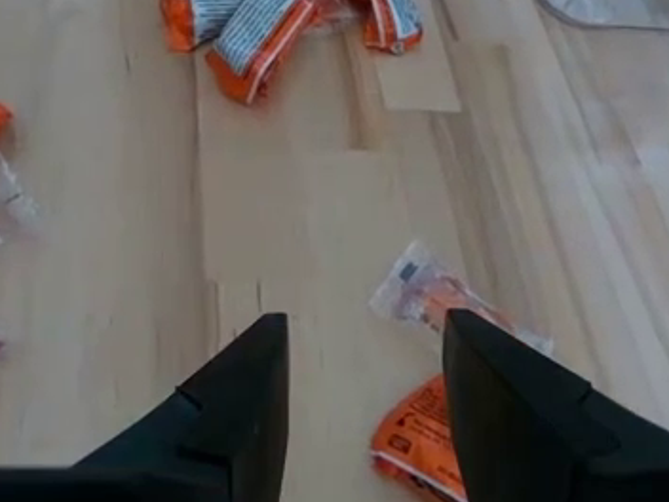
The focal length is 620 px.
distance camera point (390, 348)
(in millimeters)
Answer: I'd say 247 millimeters.
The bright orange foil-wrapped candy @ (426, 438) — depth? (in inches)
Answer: 8.6 inches or so.
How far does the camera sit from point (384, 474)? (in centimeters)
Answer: Roughly 22.4 centimeters.
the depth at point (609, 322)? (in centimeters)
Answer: The camera is 28.1 centimeters from point (609, 322).
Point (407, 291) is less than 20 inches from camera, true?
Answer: yes
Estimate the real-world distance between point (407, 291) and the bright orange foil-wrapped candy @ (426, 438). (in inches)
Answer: About 2.5 inches apart.
